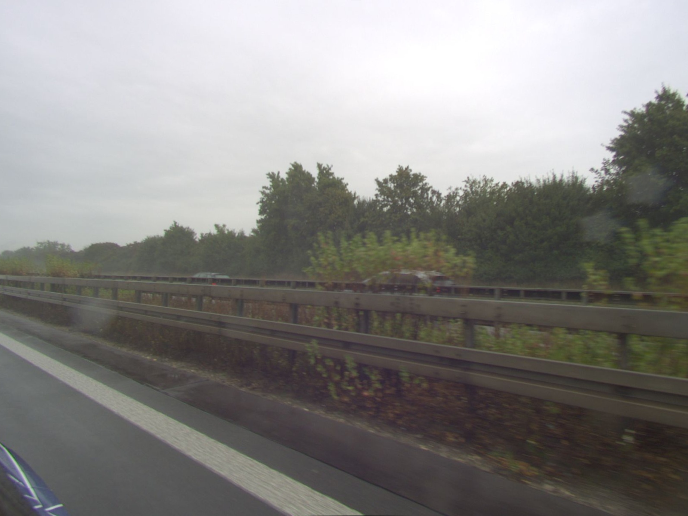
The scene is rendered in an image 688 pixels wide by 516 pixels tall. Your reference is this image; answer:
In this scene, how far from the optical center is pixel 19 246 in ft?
11.8

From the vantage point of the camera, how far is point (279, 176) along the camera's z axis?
4914 cm

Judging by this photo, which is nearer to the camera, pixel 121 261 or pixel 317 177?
pixel 317 177

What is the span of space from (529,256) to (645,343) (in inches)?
993

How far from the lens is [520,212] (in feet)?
90.1

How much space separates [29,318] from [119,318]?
243 inches

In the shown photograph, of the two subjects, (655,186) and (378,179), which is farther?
(378,179)

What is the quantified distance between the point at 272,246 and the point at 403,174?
55.8ft

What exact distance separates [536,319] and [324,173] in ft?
148

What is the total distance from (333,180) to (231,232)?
1741 cm

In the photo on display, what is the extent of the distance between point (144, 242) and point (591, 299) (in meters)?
71.2

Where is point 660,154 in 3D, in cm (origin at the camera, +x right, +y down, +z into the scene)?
(1897, -605, 2505)

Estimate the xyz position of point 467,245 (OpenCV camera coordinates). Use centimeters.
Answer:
(898, -87, 3096)

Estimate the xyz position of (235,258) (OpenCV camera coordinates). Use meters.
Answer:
(-13.09, 0.04, 52.61)

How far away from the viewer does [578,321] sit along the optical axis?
3.29 meters

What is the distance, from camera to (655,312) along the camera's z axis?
3093 mm

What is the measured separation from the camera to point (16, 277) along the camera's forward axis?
16835 millimetres

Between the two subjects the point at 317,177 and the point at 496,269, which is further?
the point at 317,177

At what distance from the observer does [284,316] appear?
9.78 metres

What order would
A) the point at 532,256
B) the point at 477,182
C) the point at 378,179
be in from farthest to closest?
1. the point at 378,179
2. the point at 477,182
3. the point at 532,256

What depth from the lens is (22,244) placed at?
3.30m

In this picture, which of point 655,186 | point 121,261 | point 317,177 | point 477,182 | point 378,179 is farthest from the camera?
point 121,261

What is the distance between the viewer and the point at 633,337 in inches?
138
